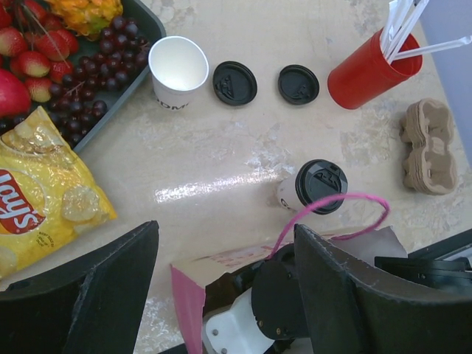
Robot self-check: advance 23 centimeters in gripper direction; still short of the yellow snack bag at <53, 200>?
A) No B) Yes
A)
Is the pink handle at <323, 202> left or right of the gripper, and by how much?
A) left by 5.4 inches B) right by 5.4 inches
B)
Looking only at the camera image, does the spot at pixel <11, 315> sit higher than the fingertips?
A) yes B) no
B)
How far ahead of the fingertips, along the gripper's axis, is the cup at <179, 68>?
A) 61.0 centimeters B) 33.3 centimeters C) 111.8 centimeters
B)
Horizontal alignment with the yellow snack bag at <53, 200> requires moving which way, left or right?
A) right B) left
B)
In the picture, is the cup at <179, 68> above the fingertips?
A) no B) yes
B)
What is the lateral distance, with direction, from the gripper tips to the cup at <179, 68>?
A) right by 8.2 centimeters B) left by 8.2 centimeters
B)
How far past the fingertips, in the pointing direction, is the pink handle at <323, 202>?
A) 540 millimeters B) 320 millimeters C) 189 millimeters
C)
